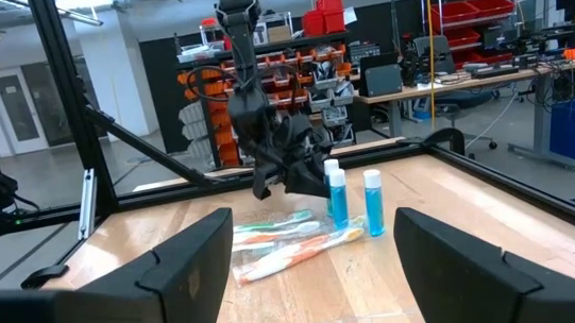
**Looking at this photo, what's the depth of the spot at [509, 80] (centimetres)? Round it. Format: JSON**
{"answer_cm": 230}

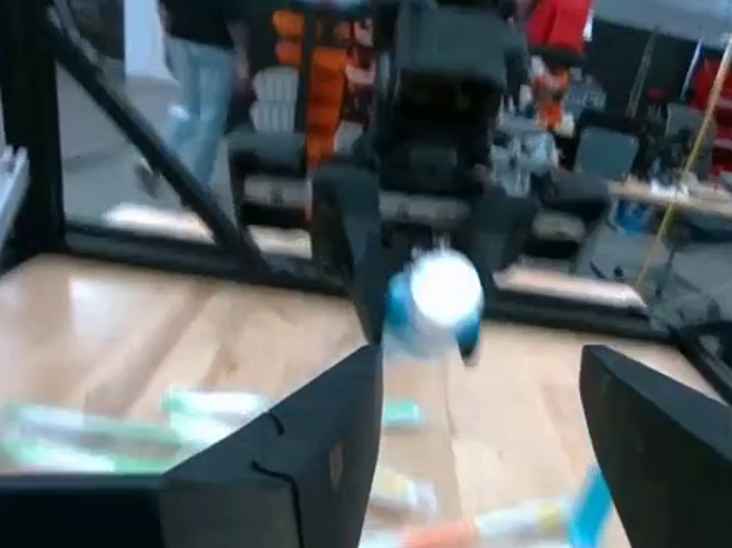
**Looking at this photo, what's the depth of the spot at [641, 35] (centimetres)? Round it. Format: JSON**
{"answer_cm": 431}

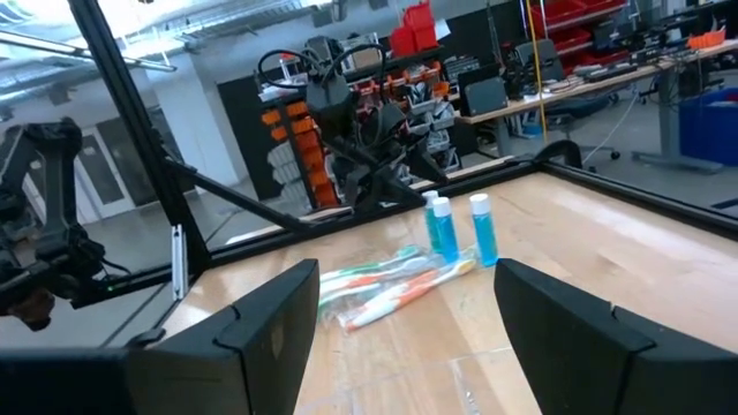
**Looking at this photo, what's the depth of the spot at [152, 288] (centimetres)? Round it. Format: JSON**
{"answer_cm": 78}

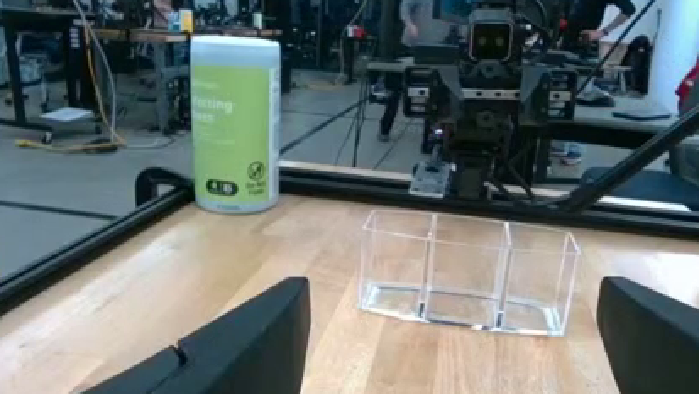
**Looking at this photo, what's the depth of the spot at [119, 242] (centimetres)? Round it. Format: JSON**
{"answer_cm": 60}

